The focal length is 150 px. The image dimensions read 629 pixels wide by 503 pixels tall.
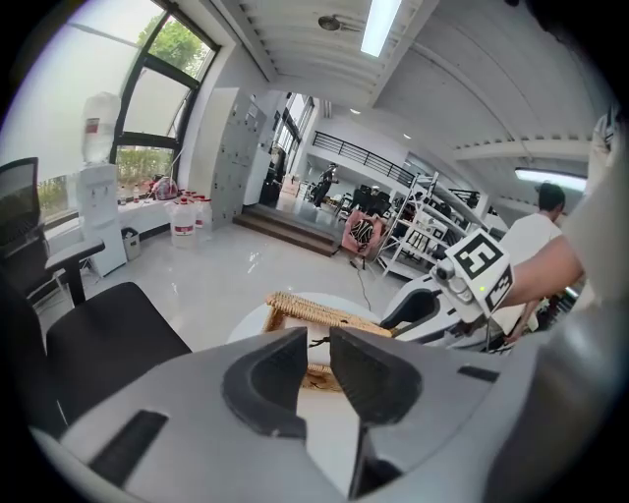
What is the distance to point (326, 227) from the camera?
10.951 ft

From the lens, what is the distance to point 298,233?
2.72m

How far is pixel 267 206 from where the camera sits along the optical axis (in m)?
3.09

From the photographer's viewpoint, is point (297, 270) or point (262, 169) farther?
point (262, 169)

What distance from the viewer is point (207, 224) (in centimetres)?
163.7

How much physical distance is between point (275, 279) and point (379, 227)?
2.13 meters

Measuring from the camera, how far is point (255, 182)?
250.6cm

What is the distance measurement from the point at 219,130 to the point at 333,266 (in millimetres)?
2414

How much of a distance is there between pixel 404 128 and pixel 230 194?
331.4 cm

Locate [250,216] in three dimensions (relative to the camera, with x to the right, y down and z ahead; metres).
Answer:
(-1.257, -0.679, 2.586)

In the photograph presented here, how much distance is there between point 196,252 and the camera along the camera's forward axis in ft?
4.46

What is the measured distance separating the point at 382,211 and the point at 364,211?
0.46 metres

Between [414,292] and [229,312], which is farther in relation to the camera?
[229,312]

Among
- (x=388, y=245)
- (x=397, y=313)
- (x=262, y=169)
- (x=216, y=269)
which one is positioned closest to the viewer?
(x=397, y=313)

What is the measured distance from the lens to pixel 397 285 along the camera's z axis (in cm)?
250.4

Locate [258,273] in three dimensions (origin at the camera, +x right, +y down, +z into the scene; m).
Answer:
(-0.625, 0.225, 1.514)

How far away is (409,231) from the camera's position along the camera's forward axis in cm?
230.4

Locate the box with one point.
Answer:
(314, 312)
